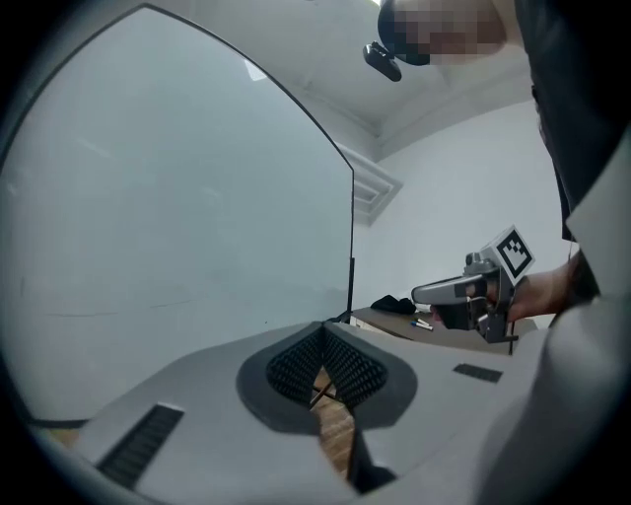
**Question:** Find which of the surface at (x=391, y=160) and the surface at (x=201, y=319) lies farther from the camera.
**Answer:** Comparing how far the surface at (x=391, y=160) and the surface at (x=201, y=319) are from the camera, the farther is the surface at (x=391, y=160).

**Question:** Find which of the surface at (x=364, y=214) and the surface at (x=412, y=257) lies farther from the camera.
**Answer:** Comparing how far the surface at (x=364, y=214) and the surface at (x=412, y=257) are from the camera, the farther is the surface at (x=364, y=214).

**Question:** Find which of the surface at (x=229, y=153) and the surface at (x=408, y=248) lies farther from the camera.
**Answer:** Comparing how far the surface at (x=229, y=153) and the surface at (x=408, y=248) are from the camera, the farther is the surface at (x=408, y=248).

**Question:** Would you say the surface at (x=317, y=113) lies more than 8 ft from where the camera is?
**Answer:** No.

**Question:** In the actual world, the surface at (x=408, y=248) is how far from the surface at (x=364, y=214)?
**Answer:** Taking depth into account, the surface at (x=408, y=248) and the surface at (x=364, y=214) are 2.5 ft apart.

